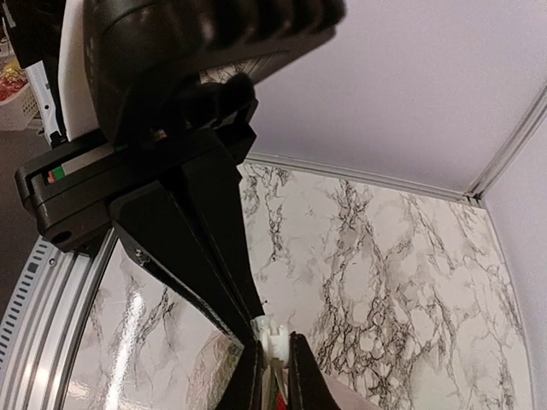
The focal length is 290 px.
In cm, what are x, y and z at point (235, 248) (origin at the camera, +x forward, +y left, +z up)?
(10.3, 1.1, -1.6)

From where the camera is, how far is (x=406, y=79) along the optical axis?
45.0 centimetres

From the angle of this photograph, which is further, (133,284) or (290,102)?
(290,102)

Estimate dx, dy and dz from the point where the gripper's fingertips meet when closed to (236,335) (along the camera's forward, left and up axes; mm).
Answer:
(8, 12, 3)

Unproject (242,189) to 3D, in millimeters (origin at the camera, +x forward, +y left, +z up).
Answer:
(484, 40, 22)

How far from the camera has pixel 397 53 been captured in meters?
0.417

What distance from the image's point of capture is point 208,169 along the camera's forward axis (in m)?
0.100

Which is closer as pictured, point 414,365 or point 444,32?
point 414,365

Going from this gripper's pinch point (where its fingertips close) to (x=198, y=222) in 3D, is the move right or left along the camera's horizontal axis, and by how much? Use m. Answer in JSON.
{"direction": "left", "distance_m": 0.025}

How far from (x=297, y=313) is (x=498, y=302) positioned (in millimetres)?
380

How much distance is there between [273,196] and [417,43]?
359 millimetres

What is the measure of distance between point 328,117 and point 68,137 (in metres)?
0.502

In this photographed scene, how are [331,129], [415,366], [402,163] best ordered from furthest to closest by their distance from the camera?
1. [402,163]
2. [331,129]
3. [415,366]

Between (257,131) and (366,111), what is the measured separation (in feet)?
0.703

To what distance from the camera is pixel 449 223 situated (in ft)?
1.633

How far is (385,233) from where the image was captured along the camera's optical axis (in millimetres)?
463

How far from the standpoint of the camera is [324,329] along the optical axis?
1.152ft

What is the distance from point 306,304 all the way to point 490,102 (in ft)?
1.700

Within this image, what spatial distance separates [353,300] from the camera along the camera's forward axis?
0.382 m

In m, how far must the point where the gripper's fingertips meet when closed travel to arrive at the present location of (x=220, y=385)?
0.257

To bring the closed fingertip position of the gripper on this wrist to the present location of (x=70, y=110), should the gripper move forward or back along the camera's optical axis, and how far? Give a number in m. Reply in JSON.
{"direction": "back", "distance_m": 0.020}

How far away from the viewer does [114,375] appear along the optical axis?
0.276 metres

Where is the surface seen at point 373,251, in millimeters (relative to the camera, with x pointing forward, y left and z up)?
(437, -167, -76)

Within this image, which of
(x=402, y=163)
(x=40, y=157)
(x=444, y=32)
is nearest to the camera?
(x=40, y=157)

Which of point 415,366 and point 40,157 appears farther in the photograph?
point 415,366

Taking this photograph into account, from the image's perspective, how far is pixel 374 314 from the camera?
371mm
